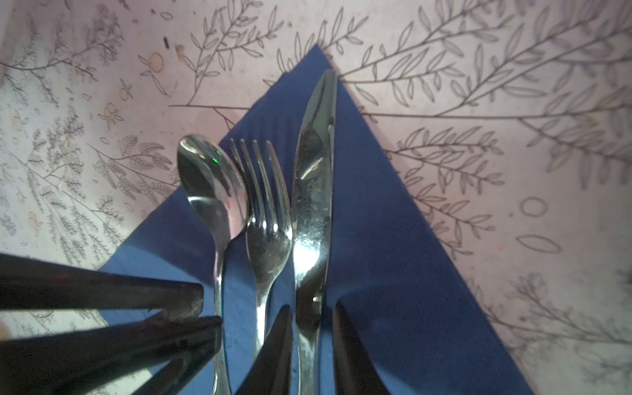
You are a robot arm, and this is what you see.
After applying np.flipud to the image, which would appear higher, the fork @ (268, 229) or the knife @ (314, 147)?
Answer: the fork
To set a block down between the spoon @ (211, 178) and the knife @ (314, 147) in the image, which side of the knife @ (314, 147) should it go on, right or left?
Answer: left
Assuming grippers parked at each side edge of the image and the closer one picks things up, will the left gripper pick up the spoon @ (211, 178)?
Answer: yes
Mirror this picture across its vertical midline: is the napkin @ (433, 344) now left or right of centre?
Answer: left
